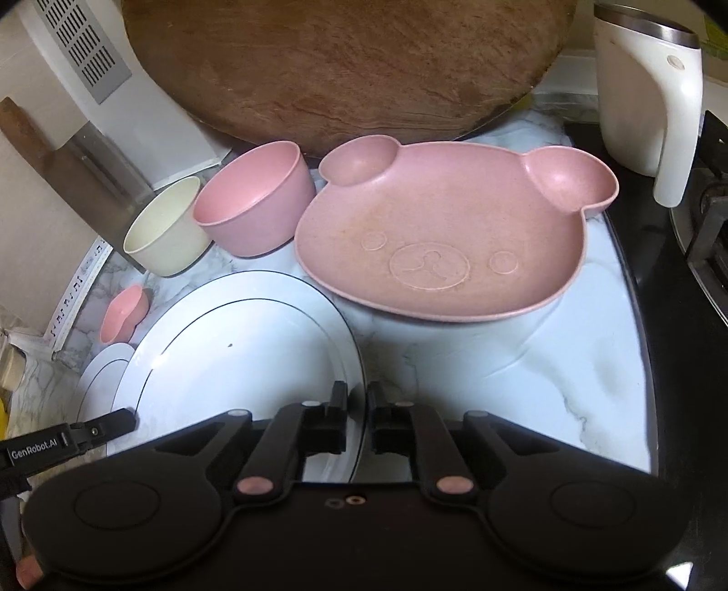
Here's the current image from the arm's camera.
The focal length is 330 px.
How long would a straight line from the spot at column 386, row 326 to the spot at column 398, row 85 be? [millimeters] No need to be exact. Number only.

205

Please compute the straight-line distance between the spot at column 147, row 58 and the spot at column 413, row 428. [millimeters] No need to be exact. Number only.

355

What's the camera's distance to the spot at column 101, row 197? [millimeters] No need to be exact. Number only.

305

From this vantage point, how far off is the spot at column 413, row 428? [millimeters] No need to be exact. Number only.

84

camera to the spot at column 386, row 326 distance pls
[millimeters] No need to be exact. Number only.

210

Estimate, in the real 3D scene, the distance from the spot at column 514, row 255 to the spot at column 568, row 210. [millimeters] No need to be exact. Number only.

51

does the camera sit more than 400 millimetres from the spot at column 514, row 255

No.

